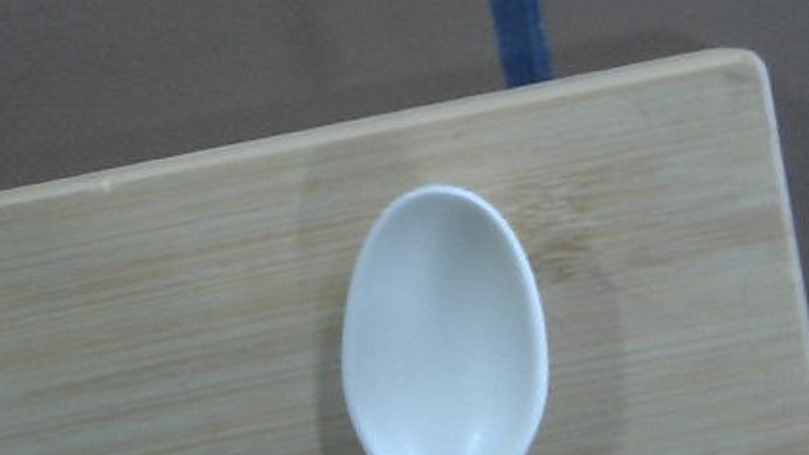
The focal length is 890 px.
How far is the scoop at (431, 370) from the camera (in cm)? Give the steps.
Actual size ~ 3.4 cm
Edge pixels: (342, 370), (547, 370)
Size in the image = 547 - 342 = 205 px
Distance = focal length * actual size / size in the image = 890 * 3.4 / 205 = 14.8 cm
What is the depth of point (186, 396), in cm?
15.9
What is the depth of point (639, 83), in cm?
15.7
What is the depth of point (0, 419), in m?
0.16
